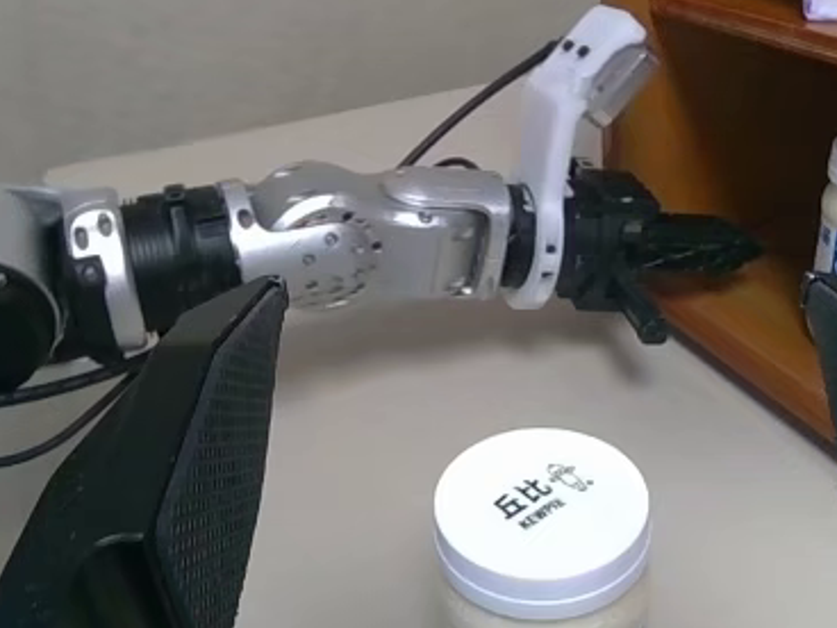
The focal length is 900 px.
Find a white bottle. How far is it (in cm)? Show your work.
Position in the image: (542, 510)
Opposite edges: (443, 568), (647, 563)
Span in pixels = √((647 − 443)² + (568 − 563)²) = 204 px
True span ≈ 5.2 cm
Distance = focal length × true span / span in pixels = 900 × 5.2 / 204 = 22.9 cm
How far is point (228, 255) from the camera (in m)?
0.340
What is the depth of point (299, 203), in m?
0.349
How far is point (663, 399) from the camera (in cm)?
41.6
